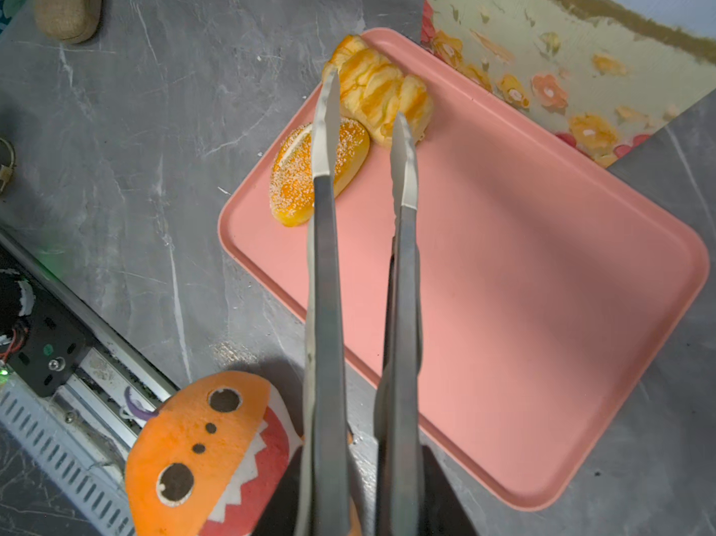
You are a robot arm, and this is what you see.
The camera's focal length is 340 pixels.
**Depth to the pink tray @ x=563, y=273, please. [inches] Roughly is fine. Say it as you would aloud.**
twelve inches

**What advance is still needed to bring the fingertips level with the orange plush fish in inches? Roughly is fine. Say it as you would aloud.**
four inches

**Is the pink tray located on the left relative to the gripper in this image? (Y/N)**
N

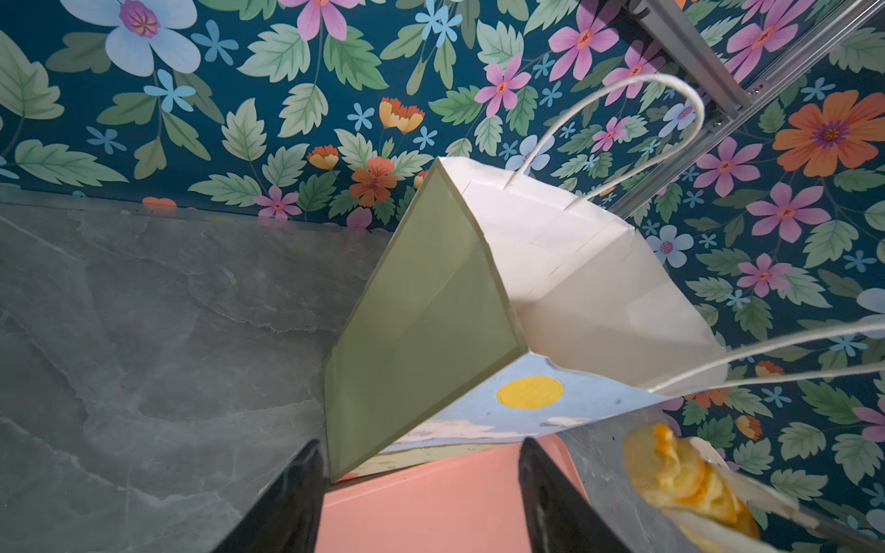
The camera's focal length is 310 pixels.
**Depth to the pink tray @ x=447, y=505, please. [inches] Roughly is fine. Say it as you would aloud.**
thirteen inches

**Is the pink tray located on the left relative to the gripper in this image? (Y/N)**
N

